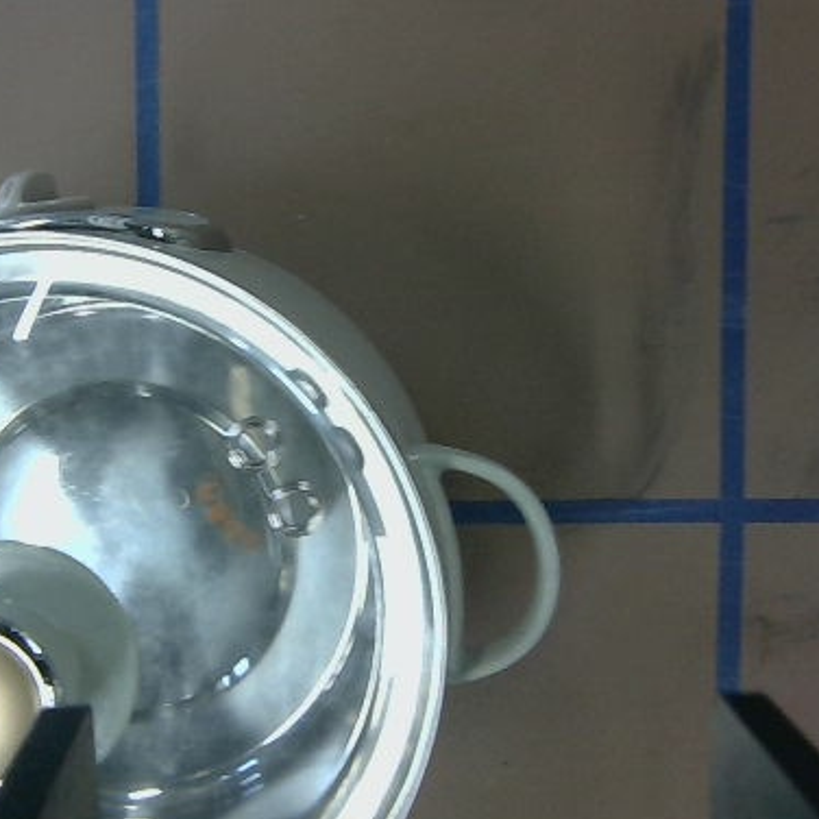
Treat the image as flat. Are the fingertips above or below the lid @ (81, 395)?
below
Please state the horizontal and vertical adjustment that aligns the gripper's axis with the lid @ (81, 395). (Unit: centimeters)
9.3 left, 2.5 up
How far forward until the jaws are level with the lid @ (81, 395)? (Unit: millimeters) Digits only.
183
